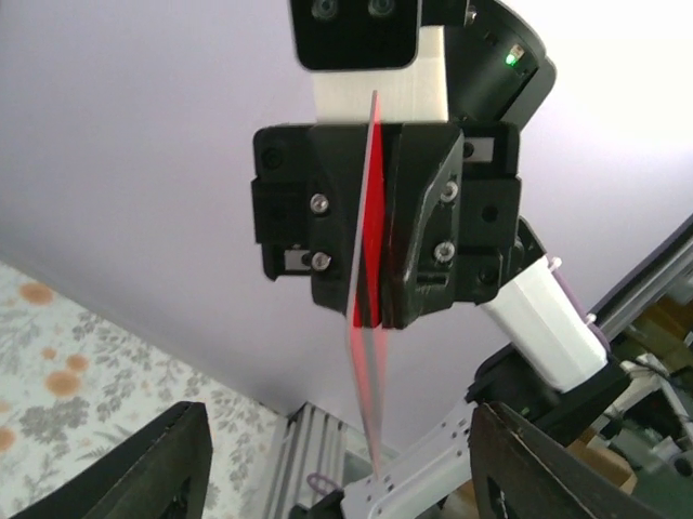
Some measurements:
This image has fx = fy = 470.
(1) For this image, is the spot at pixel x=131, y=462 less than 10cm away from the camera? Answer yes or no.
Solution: yes
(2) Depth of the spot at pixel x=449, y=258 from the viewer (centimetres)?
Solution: 16.3cm
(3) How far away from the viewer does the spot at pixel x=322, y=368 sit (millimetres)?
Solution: 832mm
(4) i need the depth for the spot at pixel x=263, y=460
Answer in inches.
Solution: 27.9in
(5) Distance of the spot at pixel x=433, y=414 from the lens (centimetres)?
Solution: 85.7cm
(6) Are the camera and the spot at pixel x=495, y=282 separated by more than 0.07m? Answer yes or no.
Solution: yes
